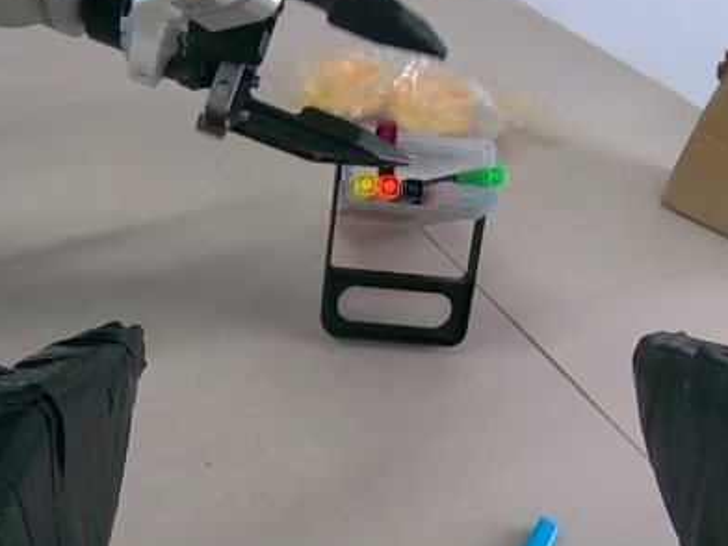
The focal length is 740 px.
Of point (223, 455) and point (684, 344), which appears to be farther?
point (223, 455)

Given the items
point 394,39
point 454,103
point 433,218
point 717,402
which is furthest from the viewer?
point 454,103

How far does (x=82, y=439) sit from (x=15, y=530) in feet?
0.056

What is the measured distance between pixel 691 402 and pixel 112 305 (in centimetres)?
31.9

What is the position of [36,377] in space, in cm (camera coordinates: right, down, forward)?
(-3.5, 1.1, 7.5)

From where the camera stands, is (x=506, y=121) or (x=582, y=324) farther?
(x=506, y=121)

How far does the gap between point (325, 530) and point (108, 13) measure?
21.4cm

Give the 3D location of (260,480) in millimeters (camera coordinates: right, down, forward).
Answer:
(-43, 87, 302)

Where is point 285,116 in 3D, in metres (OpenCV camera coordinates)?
(-0.032, -0.062, 0.292)

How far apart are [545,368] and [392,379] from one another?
84 mm

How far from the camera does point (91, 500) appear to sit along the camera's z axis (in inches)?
3.08

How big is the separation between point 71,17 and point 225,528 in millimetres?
203

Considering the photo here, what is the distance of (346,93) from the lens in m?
0.529

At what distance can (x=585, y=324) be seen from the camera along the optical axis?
42.1cm

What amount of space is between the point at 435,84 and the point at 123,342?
0.458m

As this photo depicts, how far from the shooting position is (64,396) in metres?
0.072

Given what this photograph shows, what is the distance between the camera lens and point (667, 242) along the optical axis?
19.92 inches

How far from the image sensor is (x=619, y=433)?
358 millimetres

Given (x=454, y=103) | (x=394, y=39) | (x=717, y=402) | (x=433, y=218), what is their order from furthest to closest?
1. (x=454, y=103)
2. (x=433, y=218)
3. (x=394, y=39)
4. (x=717, y=402)

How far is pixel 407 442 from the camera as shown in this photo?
332mm

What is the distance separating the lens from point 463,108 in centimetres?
52.3

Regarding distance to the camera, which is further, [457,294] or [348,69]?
[348,69]

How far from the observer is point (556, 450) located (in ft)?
1.125
